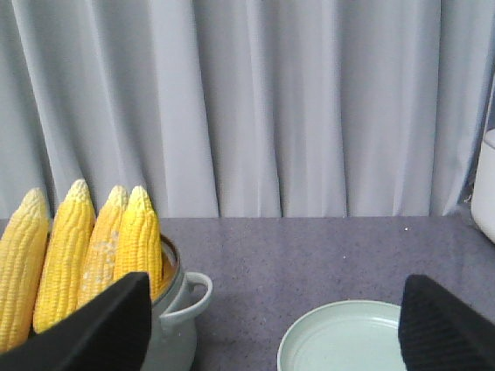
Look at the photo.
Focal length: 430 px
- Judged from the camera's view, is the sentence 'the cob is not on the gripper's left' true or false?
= false
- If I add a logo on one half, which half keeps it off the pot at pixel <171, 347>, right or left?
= right
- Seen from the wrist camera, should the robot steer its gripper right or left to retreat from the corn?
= right
